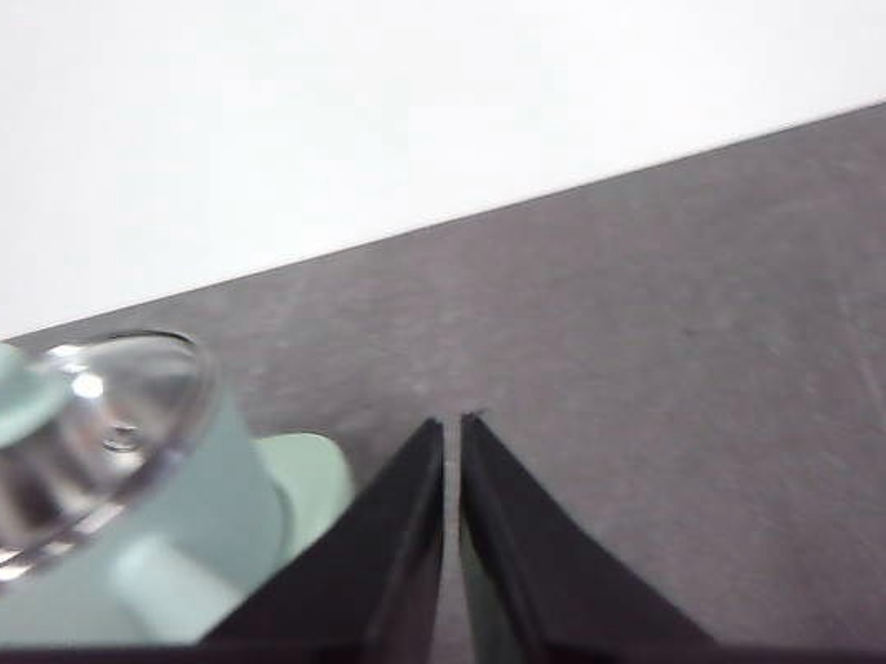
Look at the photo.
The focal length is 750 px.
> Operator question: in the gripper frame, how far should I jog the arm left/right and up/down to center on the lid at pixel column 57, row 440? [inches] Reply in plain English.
The alignment correction needed for the lid at pixel column 57, row 440 in the gripper's own frame is 6.2 in left and 4.1 in down.
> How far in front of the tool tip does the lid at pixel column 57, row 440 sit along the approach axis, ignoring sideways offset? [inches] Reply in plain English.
Depth-wise, along the approach, the lid at pixel column 57, row 440 lies in front of the fingers by 6.0 in.
